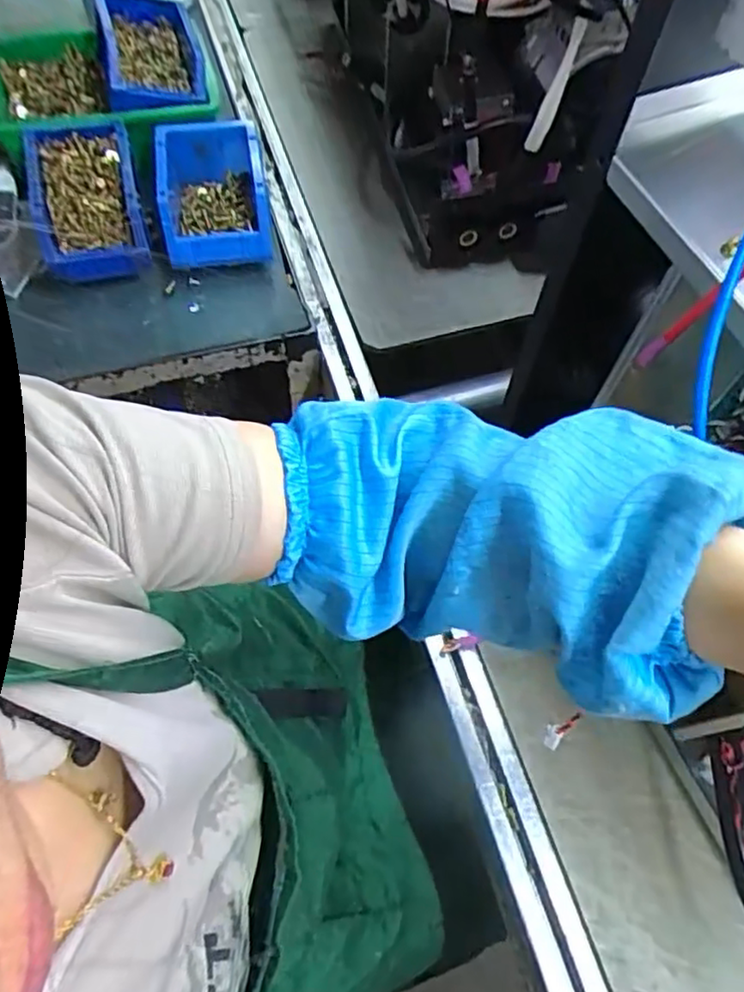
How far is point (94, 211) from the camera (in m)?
0.65
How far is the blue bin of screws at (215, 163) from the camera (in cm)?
69.7
